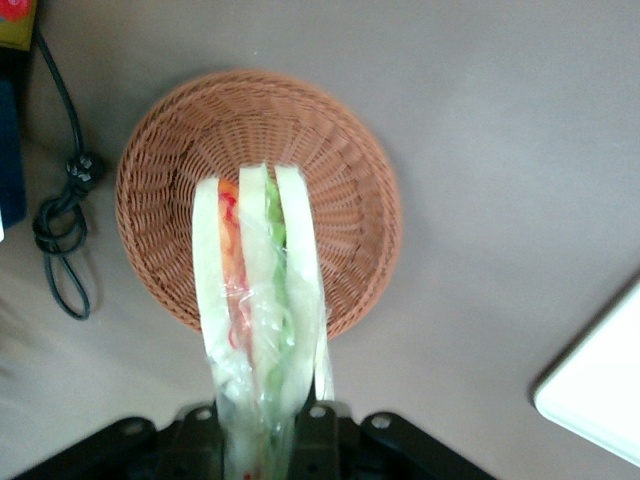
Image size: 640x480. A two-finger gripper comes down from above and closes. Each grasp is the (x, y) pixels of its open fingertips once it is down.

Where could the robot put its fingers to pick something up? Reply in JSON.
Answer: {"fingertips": [[54, 185], [97, 207]]}

